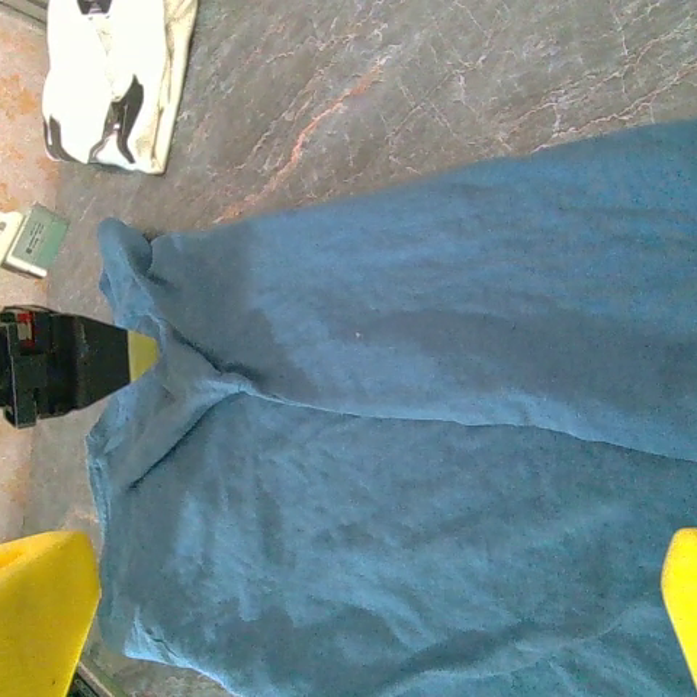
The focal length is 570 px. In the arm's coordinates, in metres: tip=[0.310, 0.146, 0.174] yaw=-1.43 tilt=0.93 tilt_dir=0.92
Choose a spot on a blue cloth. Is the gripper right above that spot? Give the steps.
Blue cloth: at (437, 410)
Going straight down, the gripper lands at: (668, 488)
Gap right in the picture: about -0.102 m
Gap up in the picture: about 0.032 m
Picture right, in the arm's axes = (cos(yaw), sin(yaw)) = (cos(-1.43), sin(-1.43)) = (0.140, -0.990)
Picture up, in the arm's axes = (-sin(yaw), cos(yaw)) = (0.990, 0.140)
Move = gap right * picture right + gap up * picture up = -0.102 * (0.140, -0.990) + 0.032 * (0.990, 0.140) = (0.017, 0.105) m
New position = tip + move = (0.310, 0.146) + (0.017, 0.105) = (0.327, 0.251) m
Distance to move = sqrt(0.017^2 + 0.105^2) = 0.106 m
Lined up (within 0.02 m)? 0.106 >= 0.02, so no
